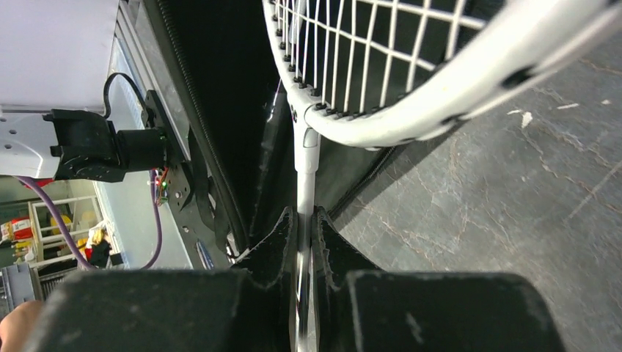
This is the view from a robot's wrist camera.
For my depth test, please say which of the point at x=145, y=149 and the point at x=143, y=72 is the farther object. the point at x=143, y=72
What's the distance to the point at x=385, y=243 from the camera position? about 23.7 centimetres
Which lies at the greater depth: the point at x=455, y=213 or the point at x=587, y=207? the point at x=455, y=213
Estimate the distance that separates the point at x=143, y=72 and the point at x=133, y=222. about 33.1 centimetres
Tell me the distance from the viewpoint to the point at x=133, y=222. about 68.9 centimetres
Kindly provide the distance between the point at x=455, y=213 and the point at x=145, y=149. about 41.9 centimetres
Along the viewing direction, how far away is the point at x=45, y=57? about 60.1 centimetres
